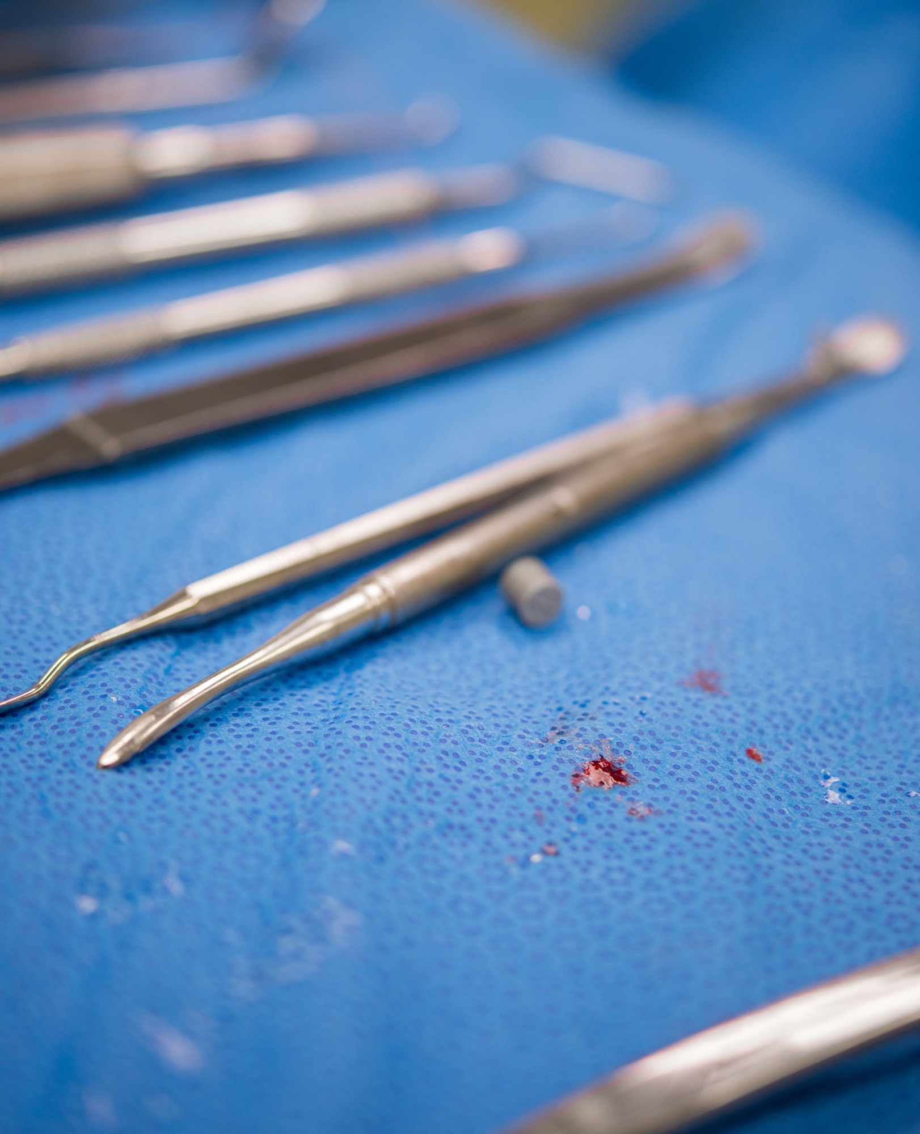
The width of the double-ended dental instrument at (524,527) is 1 centimetre.
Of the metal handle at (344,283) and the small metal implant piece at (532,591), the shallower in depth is the small metal implant piece.
